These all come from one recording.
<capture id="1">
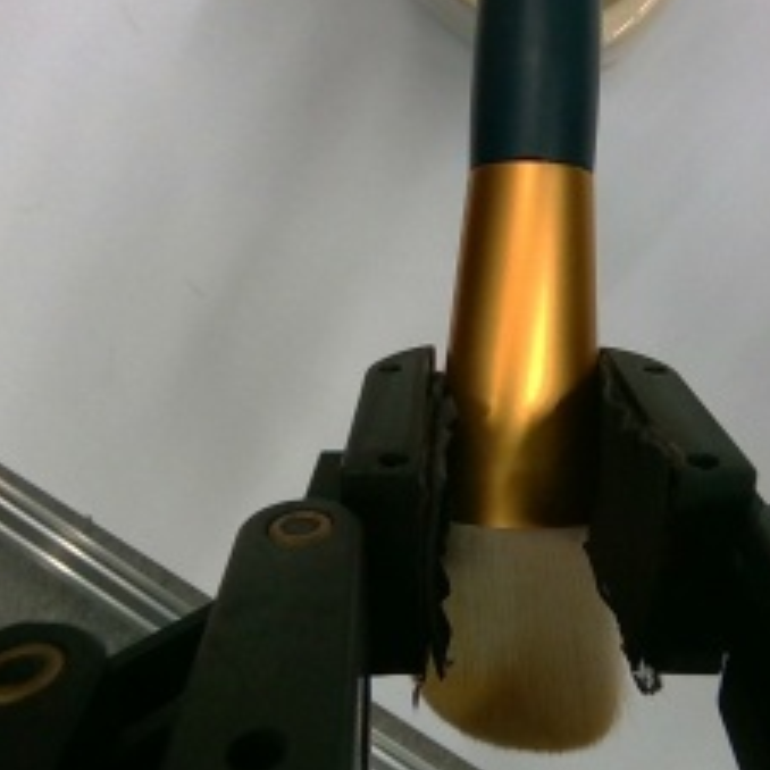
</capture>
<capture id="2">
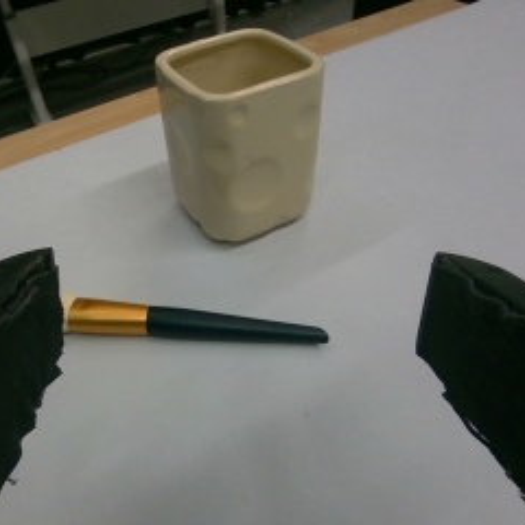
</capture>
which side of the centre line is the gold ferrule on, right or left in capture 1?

right

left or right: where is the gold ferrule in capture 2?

left

